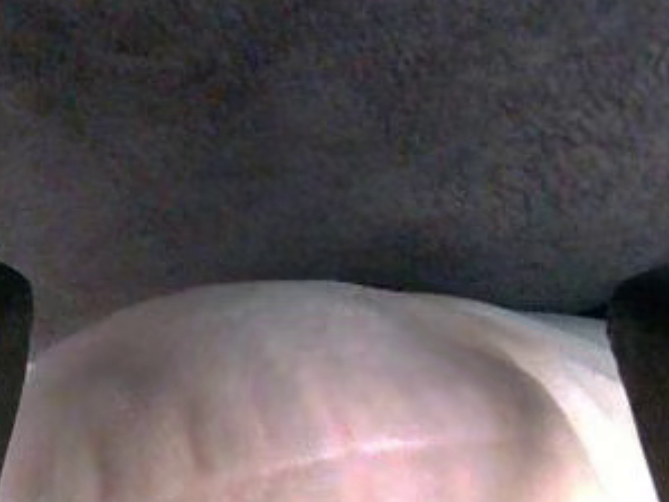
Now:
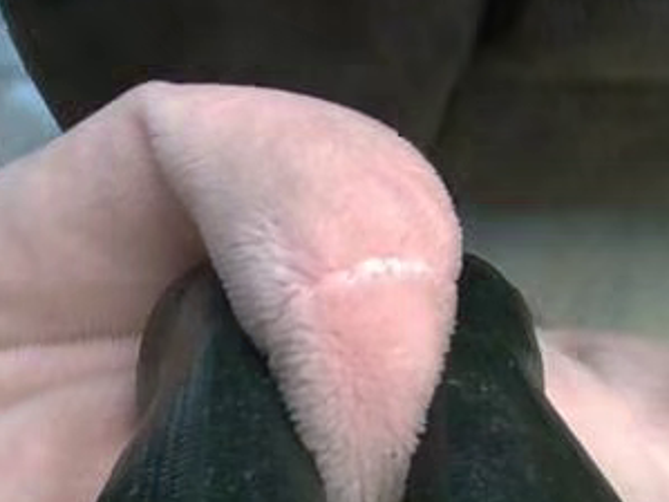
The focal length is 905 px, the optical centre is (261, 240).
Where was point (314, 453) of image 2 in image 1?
moved
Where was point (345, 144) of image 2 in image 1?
moved
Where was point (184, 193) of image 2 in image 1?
moved
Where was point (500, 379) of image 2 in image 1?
on the gripper
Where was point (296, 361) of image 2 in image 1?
moved
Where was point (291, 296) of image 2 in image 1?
moved
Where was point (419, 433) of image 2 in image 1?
moved
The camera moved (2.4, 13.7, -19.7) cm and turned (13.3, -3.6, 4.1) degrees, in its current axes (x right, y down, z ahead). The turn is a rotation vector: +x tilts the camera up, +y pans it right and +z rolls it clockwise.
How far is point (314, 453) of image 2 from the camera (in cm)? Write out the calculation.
Match in image 1: it moved, so can't triangulate
Depth ≈ 6.0 cm
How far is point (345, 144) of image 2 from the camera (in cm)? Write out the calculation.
Match in image 1: it moved, so can't triangulate
Depth ≈ 7.5 cm
